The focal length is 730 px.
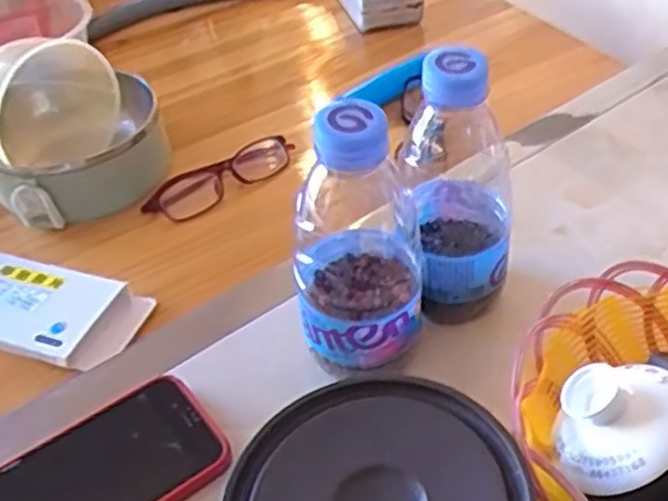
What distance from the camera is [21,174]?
61.2cm

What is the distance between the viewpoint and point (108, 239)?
62.7 centimetres

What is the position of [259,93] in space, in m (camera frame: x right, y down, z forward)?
(-0.077, -0.166, 0.789)

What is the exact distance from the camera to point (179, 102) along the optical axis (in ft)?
2.522

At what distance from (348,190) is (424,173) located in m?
0.139

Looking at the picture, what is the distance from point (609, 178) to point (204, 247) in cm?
32.0

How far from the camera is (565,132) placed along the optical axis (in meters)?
0.563

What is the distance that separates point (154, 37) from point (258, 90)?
0.556 ft

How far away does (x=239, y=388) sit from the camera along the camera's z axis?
41.8 cm

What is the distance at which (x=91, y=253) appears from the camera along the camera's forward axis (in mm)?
613

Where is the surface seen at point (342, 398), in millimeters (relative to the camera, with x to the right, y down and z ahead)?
(4, 62, 310)

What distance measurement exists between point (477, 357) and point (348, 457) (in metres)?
0.164

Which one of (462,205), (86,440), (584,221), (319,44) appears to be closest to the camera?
(86,440)

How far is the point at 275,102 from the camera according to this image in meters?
0.767

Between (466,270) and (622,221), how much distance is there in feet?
0.532

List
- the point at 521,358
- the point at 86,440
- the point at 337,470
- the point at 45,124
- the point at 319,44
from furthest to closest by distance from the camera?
1. the point at 319,44
2. the point at 45,124
3. the point at 86,440
4. the point at 521,358
5. the point at 337,470

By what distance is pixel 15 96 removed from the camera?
2.309 feet

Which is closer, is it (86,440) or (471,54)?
(471,54)

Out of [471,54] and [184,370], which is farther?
[184,370]

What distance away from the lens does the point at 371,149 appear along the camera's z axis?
0.989 feet

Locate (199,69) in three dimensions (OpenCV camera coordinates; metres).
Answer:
(-0.143, -0.197, 0.821)

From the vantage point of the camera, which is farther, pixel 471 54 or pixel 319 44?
pixel 319 44

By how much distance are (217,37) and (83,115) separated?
9.09 inches
